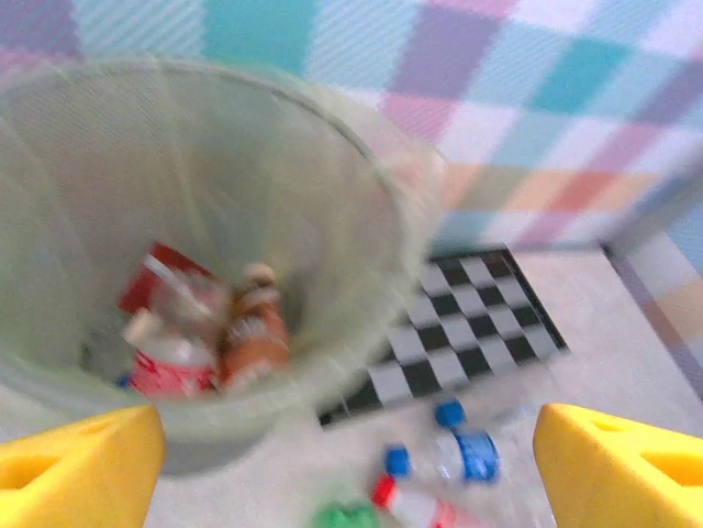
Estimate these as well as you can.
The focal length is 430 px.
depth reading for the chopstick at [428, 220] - No chopstick visible.
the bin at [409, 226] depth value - 27.7 cm.
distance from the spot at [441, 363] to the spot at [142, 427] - 46.9 cm.
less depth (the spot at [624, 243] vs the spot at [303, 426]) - The spot at [303, 426].
